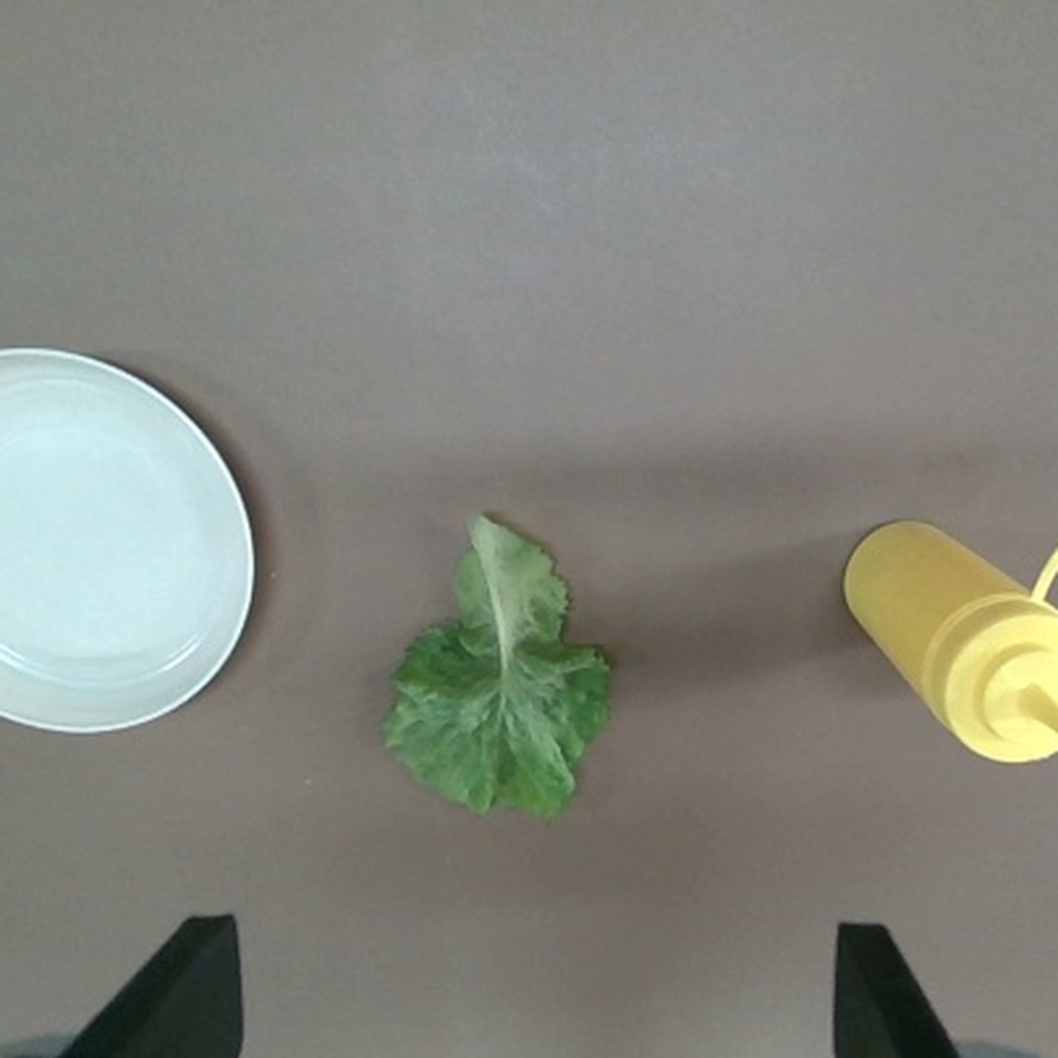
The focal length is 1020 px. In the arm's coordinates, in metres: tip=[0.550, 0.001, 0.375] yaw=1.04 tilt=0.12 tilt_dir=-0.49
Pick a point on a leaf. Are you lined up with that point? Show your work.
Leaf: at (498, 708)
Spot straight below the gripper: (582, 523)
Error right in the picture ≈ -0.045 m
Error up in the picture ≈ -0.096 m
Picture right, in the arm's axes = (cos(yaw), sin(yaw)) = (cos(1.04), sin(1.04)) = (0.506, 0.862)
Picture up, in the arm's axes = (-sin(yaw), cos(yaw)) = (-0.862, 0.506)
Move = error right * picture right + error up * picture up = -0.045 * (0.506, 0.862) + (-0.096) * (-0.862, 0.506) = (0.060, -0.087) m
Goal = tip + move = (0.550, 0.001) + (0.060, -0.087) = (0.610, -0.086) m
Length of the move = sqrt(0.060^2 + (-0.087)^2) = 0.106 m
Lined up (within 0.02 m)? 0.106 >= 0.02, so no
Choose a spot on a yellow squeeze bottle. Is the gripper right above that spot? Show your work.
Yellow squeeze bottle: at (1006, 669)
Spot straight below the gripper: (582, 523)
Error right in the picture ≈ 0.160 m
Error up in the picture ≈ -0.026 m
Picture right, in the arm's axes = (cos(yaw), sin(yaw)) = (cos(1.04), sin(1.04)) = (0.506, 0.862)
Picture up, in the arm's axes = (-sin(yaw), cos(yaw)) = (-0.862, 0.506)
Move = error right * picture right + error up * picture up = 0.160 * (0.506, 0.862) + (-0.026) * (-0.862, 0.506) = (0.103, 0.125) m
Goal = tip + move = (0.550, 0.001) + (0.103, 0.125) = (0.653, 0.126) m
Length of the move = sqrt(0.103^2 + 0.125^2) = 0.162 m
Lined up (within 0.02 m)? 0.162 >= 0.02, so no
